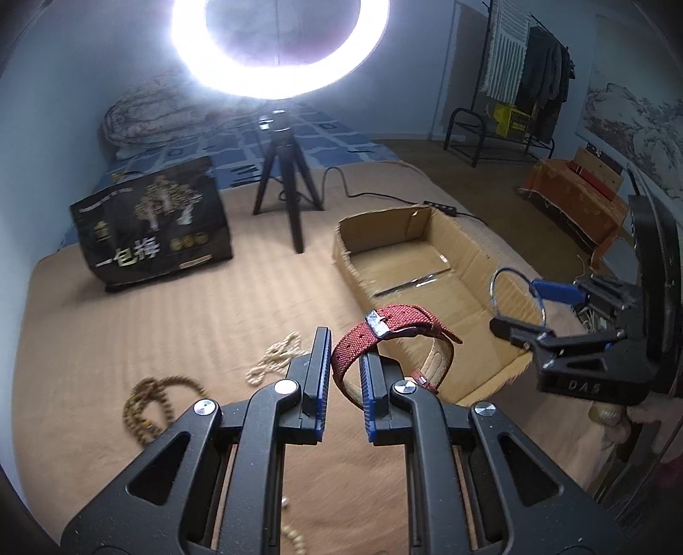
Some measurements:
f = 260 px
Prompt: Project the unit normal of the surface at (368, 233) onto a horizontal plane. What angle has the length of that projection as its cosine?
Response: 7°.

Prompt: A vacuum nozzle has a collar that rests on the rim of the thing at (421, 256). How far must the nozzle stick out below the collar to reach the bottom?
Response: 58 millimeters.

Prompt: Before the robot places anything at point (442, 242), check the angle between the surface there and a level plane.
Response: 82°.

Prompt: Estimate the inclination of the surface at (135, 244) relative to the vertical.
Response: 18°.

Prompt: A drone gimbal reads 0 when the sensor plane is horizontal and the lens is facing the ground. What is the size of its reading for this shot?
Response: 43°.

